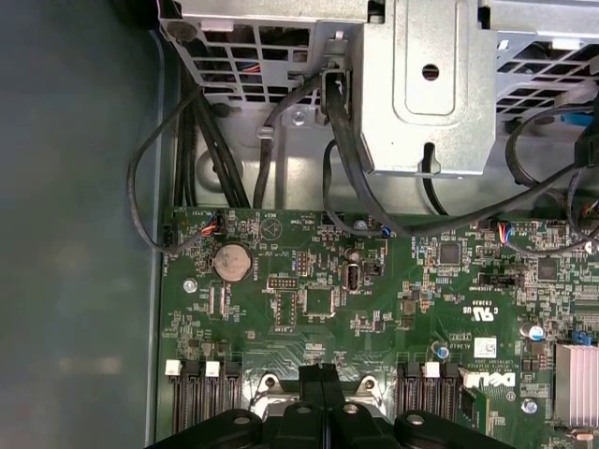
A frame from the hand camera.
[INFO] the metal drive cage @ [427, 85] camera range: 13.0 centimeters
[INFO] the spot at pixel [494, 358] range from camera: 21.1 centimeters
[INFO] the spot at pixel [256, 76] z distance from camera: 18.0 centimeters
[INFO] the spot at pixel [328, 220] depth estimate: 20.9 centimeters
[INFO] the spot at pixel [534, 397] depth value: 21.1 centimeters
[INFO] the spot at pixel [511, 325] observed depth: 21.1 centimeters
[INFO] the spot at pixel [164, 139] depth from viewpoint: 20.7 centimeters
[INFO] the spot at pixel [512, 76] depth estimate: 17.0 centimeters
